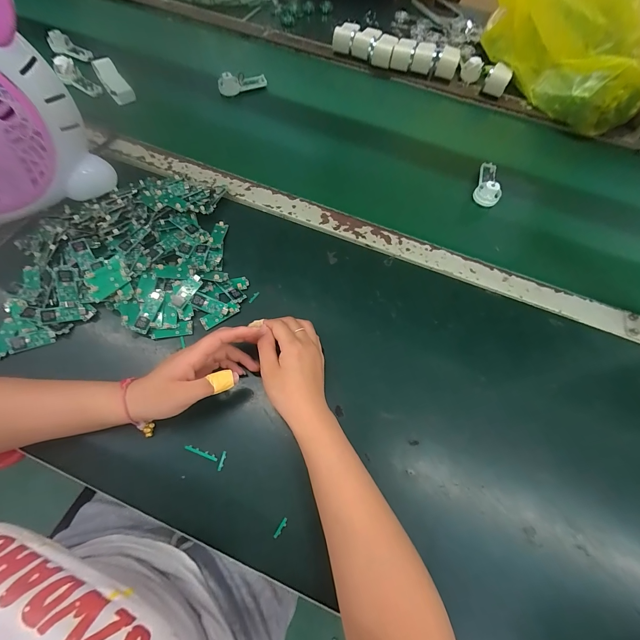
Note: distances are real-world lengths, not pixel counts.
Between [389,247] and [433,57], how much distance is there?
47.6 centimetres

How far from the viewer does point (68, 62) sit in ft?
1.846

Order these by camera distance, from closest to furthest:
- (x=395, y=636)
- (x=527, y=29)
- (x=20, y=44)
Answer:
(x=395, y=636), (x=20, y=44), (x=527, y=29)

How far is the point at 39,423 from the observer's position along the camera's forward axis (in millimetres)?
283

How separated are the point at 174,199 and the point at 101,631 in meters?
0.443

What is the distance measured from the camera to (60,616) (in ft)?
0.549

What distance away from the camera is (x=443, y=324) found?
0.397 meters

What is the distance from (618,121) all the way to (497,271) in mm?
448

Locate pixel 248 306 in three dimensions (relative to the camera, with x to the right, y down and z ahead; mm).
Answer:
(-95, -18, 395)

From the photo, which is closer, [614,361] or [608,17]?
[614,361]

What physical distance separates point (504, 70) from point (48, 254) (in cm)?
85.3

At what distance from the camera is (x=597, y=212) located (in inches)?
19.58

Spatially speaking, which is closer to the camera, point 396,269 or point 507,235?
point 396,269

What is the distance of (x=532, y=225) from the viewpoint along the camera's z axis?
47.4 cm

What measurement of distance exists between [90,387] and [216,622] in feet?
0.974

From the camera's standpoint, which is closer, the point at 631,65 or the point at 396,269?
the point at 396,269

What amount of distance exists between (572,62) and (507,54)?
0.122m

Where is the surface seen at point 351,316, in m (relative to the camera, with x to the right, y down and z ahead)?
(0.042, -0.005, 0.405)

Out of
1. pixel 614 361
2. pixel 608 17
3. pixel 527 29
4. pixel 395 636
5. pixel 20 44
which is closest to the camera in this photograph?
pixel 395 636

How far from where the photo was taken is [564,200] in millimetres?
493

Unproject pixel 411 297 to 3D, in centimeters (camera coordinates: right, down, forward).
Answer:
(12.4, -3.1, 40.2)

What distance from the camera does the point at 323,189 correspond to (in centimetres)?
66.3

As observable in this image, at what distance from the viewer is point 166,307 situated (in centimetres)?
37.7
